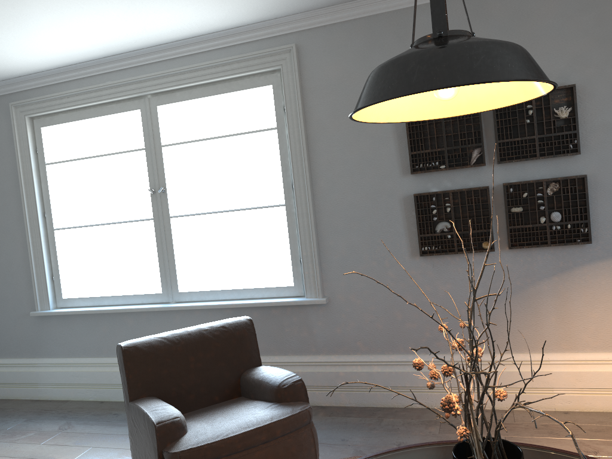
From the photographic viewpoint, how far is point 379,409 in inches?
143

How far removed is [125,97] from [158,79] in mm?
339

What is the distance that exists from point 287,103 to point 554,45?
1728 mm

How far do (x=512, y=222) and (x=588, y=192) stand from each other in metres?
0.46

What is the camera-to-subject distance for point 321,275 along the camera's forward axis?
12.4 feet

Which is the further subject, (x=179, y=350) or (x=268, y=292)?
(x=268, y=292)

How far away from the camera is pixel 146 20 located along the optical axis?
342 centimetres

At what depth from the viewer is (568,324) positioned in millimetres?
3292

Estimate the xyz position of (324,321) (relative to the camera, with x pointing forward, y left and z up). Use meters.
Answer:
(3.79, -0.13, -0.68)

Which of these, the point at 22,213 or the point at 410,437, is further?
the point at 22,213

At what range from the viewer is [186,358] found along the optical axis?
2.99 metres

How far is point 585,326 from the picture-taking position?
10.7ft

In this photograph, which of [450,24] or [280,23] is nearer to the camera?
[450,24]

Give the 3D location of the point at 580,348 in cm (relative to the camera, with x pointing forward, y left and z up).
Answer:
(328, -170, -76)

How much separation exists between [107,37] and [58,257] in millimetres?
1962

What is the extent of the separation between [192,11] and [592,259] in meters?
2.92

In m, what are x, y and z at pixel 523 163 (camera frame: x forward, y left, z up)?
(3.30, -1.35, 0.39)

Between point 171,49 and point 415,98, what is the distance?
291 cm

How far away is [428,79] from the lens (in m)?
1.13

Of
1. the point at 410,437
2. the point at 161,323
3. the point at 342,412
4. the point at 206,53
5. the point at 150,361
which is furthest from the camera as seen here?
the point at 161,323

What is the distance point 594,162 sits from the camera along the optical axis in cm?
318

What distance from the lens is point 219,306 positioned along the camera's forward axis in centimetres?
397

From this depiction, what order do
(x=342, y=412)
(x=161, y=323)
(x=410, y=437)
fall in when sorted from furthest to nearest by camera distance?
(x=161, y=323), (x=342, y=412), (x=410, y=437)
